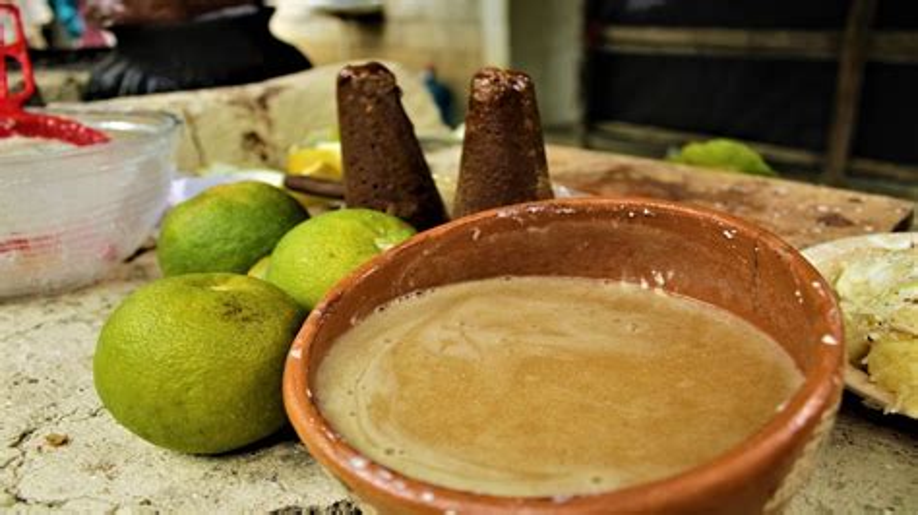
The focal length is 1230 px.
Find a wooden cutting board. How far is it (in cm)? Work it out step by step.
Pixel: (734, 196)
Opposite edges: (549, 161), (909, 223)
Size in pixels = sqrt((909 - 549)**2 + (223 - 161)**2) = 365 px
Actual size ~ 19.5 cm
Depth = focal length * actual size / size in pixels = 1230 * 19.5 / 365 = 65.7 cm
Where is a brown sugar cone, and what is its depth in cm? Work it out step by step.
Pixel: (382, 150)
Opposite edges: (351, 66), (419, 229)
Size in pixels = sqrt((419 - 351)**2 + (229 - 66)**2) = 177 px
Actual size ~ 7.6 cm
Depth = focal length * actual size / size in pixels = 1230 * 7.6 / 177 = 52.8 cm
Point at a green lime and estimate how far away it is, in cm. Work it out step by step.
Pixel: (198, 361)
Opposite edges: (99, 392), (299, 328)
Size in pixels = sqrt((299 - 99)**2 + (392 - 328)**2) = 210 px
Actual size ~ 7.1 cm
Depth = focal length * actual size / size in pixels = 1230 * 7.1 / 210 = 41.6 cm
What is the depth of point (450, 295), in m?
0.424
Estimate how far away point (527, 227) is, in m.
0.426
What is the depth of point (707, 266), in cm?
40.3
